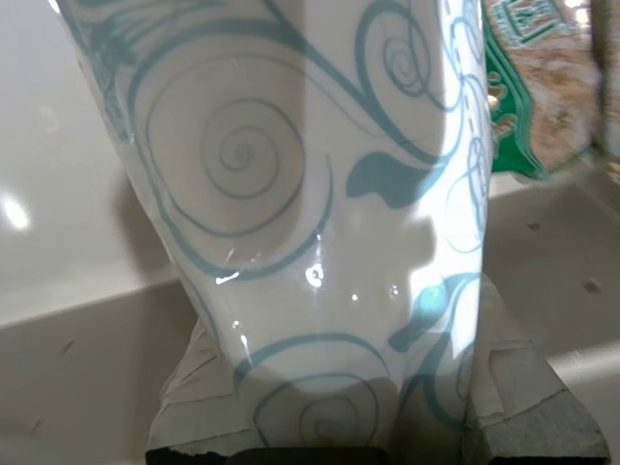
Depth-wise, pixel (116, 178) exceeds pixel (612, 143) by 5.0cm.
Depth-wise, pixel (44, 281) exceeds pixel (533, 66) by 8.7cm.
Depth-wise, pixel (134, 274) exceeds pixel (36, 47) by 8.0cm.
The depth of pixel (536, 29) is 25.9cm.
